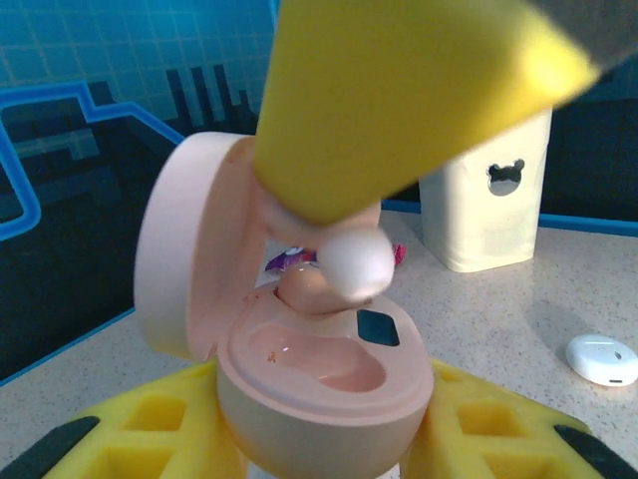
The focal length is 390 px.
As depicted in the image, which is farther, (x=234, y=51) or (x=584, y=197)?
(x=234, y=51)

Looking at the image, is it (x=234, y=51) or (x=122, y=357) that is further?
(x=234, y=51)

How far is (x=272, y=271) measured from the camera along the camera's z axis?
567 millimetres

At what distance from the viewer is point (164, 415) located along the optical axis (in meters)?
0.065

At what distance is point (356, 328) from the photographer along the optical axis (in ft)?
0.249

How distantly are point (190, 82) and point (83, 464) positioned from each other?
0.627m

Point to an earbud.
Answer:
[354,261]

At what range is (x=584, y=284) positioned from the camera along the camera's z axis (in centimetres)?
42.9

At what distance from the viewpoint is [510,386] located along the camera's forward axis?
1.043ft

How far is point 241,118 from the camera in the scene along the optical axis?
0.674m

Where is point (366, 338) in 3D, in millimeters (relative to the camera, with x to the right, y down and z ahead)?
(9, 19, 73)

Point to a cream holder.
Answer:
(488, 200)

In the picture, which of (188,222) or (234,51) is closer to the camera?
(188,222)

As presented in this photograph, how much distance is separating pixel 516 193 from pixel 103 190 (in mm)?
523

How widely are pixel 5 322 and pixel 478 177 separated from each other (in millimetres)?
572

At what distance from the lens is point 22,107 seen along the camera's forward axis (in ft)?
1.427

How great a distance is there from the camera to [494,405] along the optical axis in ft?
0.217

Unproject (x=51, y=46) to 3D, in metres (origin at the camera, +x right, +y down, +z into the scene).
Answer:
(-0.312, -0.224, 0.448)

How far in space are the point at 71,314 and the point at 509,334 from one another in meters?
0.527

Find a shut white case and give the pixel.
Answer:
(600, 359)
